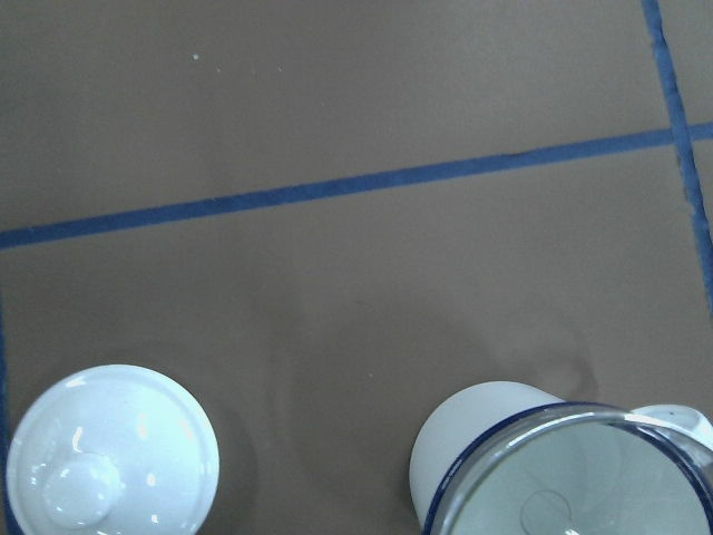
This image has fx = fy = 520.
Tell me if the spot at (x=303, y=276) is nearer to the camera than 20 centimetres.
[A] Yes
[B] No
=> B
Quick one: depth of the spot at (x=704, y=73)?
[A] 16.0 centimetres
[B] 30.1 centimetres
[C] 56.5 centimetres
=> B
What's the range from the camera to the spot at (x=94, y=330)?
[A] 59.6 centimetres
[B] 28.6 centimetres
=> B
